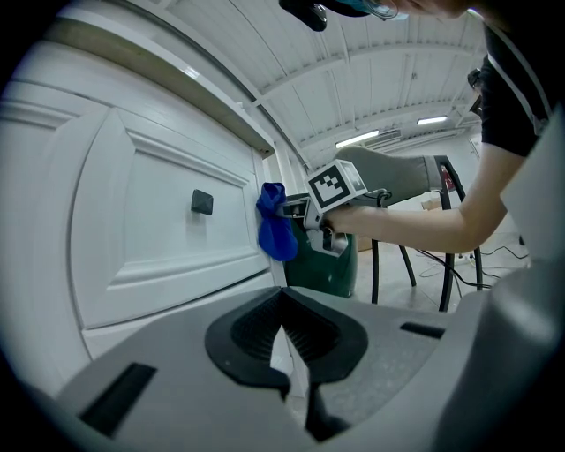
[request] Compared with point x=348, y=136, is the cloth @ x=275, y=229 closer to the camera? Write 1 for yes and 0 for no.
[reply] 1
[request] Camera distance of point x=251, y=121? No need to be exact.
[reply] around 28 cm
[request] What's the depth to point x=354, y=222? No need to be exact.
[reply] around 21 cm
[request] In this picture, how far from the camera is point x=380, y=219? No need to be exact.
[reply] around 20 cm
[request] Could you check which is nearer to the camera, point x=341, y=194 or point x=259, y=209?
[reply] point x=341, y=194
